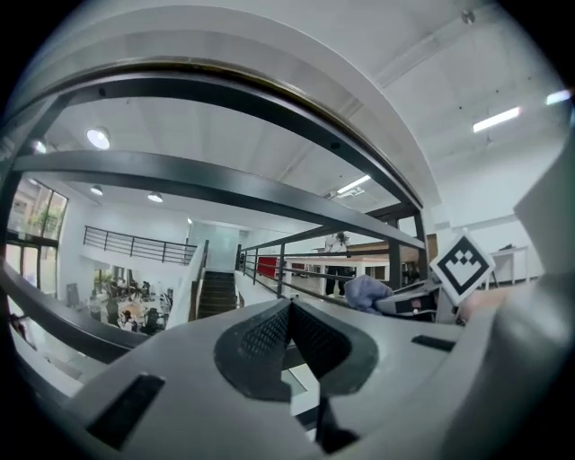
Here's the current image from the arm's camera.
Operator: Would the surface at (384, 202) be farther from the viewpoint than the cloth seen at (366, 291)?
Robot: Yep
